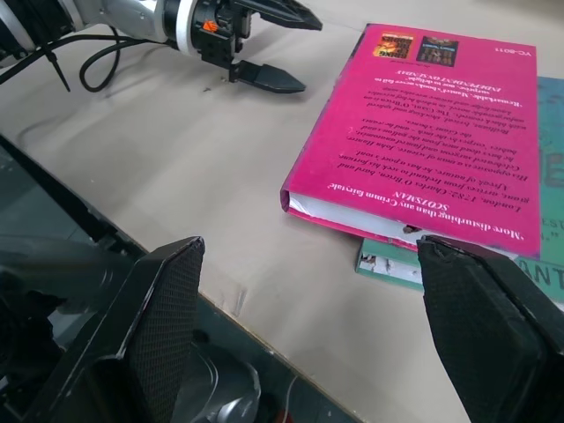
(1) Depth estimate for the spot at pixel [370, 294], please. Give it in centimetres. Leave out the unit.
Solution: 25.0
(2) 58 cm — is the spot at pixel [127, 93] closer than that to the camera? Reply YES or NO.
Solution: YES
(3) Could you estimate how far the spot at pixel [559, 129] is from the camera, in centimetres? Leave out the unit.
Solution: 29.0
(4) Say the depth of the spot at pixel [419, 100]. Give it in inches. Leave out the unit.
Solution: 10.9
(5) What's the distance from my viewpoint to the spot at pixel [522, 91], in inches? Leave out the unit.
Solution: 10.8
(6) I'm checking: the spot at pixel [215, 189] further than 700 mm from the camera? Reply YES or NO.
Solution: NO
